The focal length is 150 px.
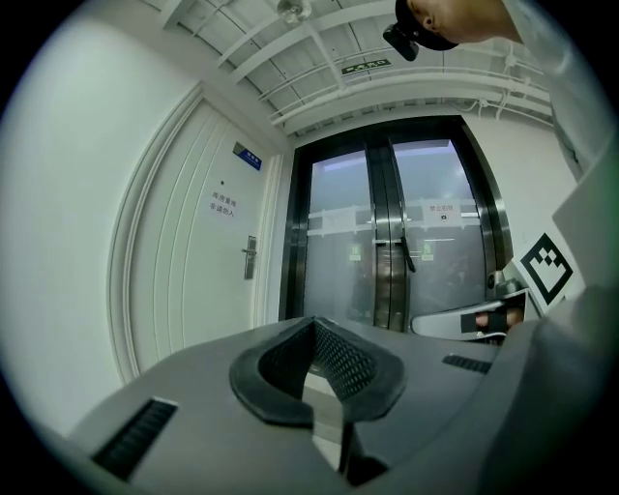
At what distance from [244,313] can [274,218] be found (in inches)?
32.20

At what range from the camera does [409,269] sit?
2.876 feet

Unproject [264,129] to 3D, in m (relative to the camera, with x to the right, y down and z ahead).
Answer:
(-0.436, -1.122, 1.139)

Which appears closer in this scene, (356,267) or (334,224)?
(356,267)

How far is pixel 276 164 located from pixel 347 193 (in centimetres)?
74.2

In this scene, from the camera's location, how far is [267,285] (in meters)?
1.158

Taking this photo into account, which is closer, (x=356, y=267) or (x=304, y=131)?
(x=356, y=267)

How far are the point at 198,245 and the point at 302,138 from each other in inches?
66.82

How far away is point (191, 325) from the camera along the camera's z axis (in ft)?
2.104

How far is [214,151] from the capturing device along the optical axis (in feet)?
2.565

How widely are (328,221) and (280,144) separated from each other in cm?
98.1

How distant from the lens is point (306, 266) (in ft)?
4.533

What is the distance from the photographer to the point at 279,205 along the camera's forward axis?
52.97 inches

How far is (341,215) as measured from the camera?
1.297m

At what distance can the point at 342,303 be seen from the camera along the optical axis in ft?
3.776

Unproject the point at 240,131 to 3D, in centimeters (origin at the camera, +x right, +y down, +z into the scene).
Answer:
(-57.0, -94.4, 94.1)

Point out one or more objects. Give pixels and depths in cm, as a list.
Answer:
- lock [250,258]: 106.7 cm

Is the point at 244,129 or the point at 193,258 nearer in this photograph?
the point at 193,258
